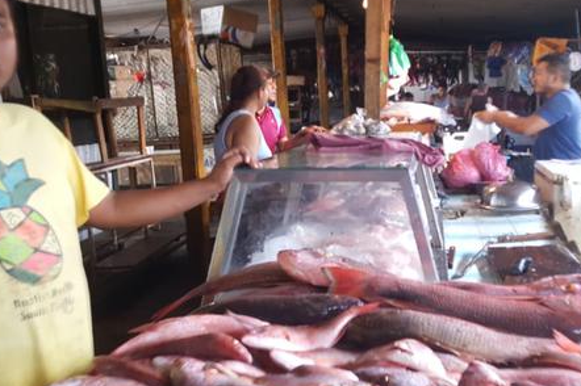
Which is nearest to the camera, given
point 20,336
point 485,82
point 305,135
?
point 20,336

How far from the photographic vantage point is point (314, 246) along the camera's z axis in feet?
8.02

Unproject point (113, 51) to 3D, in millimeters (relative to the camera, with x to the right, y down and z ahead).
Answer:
(-4363, -3503, 14165)

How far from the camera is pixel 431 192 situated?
140 inches

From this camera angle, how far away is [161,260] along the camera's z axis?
725 centimetres

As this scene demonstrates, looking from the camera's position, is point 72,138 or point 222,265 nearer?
point 222,265

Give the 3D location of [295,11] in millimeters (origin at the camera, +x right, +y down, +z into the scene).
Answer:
(125, -4605, 14169)

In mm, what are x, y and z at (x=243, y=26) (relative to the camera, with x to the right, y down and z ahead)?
(-738, -2655, 8994)

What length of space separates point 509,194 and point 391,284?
9.68 feet

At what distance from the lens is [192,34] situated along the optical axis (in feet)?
19.9

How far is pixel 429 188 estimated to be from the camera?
3480 mm

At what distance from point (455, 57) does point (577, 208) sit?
64.7ft

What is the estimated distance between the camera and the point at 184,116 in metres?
6.09

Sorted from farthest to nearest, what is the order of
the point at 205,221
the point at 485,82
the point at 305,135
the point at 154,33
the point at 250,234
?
the point at 485,82 → the point at 154,33 → the point at 205,221 → the point at 305,135 → the point at 250,234

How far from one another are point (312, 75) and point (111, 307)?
14779 millimetres

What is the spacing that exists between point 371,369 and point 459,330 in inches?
13.6

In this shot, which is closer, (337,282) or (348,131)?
(337,282)

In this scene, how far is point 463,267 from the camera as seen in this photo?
306 cm

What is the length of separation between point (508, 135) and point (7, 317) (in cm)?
689

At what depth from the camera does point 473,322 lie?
5.15 feet

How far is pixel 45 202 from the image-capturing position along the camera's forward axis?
177 cm

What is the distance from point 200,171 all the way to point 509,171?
10.7 ft

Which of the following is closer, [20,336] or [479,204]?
[20,336]
